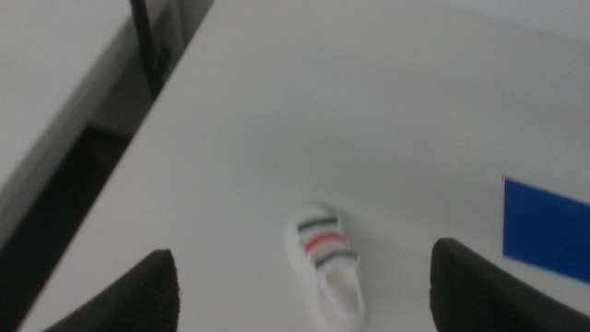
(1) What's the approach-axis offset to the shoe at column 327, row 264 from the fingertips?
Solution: About 0.191 m along the axis.
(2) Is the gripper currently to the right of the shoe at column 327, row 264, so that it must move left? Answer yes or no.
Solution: no
